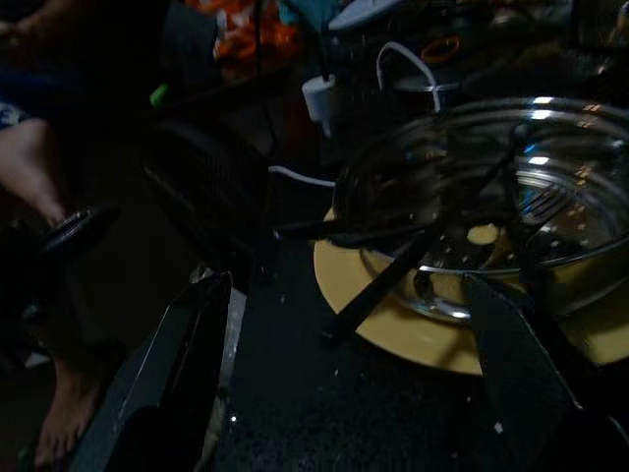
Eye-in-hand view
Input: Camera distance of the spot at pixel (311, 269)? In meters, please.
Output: Estimated at 0.285 m.
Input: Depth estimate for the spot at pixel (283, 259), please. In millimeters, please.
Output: Roughly 308 mm.
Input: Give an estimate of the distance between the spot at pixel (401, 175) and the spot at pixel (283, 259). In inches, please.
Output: About 4.2 in, straight-line.
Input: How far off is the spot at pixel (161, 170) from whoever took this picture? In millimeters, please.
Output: About 689 mm.
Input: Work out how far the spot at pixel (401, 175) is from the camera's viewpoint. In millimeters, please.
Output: Estimated at 277 mm.
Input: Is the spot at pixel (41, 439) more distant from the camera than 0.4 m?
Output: Yes
